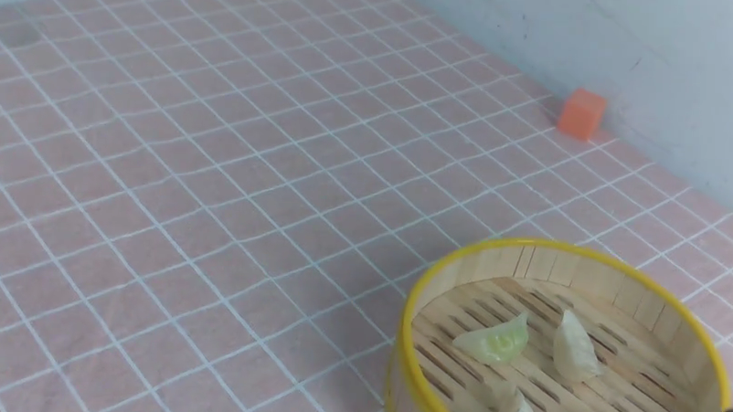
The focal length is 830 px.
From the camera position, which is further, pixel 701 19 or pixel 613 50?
pixel 613 50

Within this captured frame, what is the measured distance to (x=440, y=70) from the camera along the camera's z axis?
0.94 metres

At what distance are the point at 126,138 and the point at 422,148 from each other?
10.68 inches

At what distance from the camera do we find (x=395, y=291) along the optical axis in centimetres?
64.8

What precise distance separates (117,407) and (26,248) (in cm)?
17.4

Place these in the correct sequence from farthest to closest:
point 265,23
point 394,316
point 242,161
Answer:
point 265,23, point 242,161, point 394,316

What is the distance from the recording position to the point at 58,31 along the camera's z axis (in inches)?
35.74

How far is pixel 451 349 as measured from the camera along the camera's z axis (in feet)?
1.87

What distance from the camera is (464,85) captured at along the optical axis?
0.93 meters

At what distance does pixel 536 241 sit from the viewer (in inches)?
24.35

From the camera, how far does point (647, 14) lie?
81.3 cm

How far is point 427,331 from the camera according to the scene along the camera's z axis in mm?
580

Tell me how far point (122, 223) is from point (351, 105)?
27.8cm

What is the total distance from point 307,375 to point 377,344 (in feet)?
0.19

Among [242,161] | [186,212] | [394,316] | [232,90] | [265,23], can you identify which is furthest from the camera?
[265,23]

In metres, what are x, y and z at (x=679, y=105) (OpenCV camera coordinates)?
(0.312, -0.101, 0.816)

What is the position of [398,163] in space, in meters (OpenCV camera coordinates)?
(0.030, -0.041, 0.789)

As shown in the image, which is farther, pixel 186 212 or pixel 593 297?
pixel 186 212

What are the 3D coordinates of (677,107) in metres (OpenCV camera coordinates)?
(0.312, -0.099, 0.819)

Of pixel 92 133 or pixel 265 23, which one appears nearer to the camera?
pixel 92 133

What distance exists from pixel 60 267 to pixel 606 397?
0.41 metres

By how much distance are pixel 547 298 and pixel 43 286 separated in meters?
0.37

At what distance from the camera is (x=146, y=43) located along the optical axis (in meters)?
0.91
